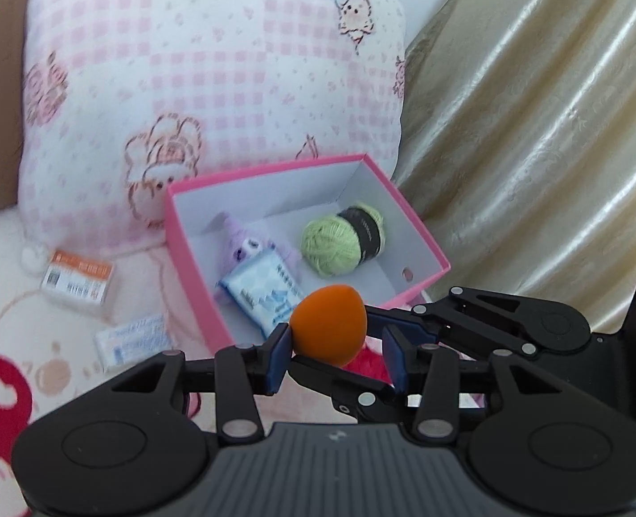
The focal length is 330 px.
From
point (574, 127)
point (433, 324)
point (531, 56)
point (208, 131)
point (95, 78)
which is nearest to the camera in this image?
point (433, 324)

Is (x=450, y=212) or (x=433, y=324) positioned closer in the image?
(x=433, y=324)

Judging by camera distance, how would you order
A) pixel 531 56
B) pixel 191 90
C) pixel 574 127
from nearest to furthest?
pixel 191 90 → pixel 574 127 → pixel 531 56

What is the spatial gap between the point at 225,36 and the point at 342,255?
30.7cm

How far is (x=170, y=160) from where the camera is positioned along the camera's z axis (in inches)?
13.38

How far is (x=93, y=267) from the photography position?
0.996ft

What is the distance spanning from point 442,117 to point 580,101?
0.323 meters

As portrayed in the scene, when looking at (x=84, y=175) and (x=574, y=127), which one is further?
(x=574, y=127)

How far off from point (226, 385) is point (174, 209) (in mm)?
260

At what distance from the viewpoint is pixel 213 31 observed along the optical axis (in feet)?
1.006

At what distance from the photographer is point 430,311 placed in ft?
0.542

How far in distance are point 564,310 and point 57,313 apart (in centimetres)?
44.8

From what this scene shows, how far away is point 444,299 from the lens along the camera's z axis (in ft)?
0.579

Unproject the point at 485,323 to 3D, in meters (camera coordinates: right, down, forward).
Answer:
(0.089, 0.035, 0.160)

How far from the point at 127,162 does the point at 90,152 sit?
0.152ft

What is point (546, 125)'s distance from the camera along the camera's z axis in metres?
0.491

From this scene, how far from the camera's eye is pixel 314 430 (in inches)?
2.42

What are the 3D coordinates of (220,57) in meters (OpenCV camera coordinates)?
(-0.118, -0.235, 0.329)

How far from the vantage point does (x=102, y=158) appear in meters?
0.291

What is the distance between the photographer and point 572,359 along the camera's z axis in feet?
0.390

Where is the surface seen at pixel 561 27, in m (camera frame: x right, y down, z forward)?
(0.478, -0.462, 0.402)

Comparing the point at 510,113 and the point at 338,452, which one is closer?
the point at 338,452

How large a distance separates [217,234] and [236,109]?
162 millimetres
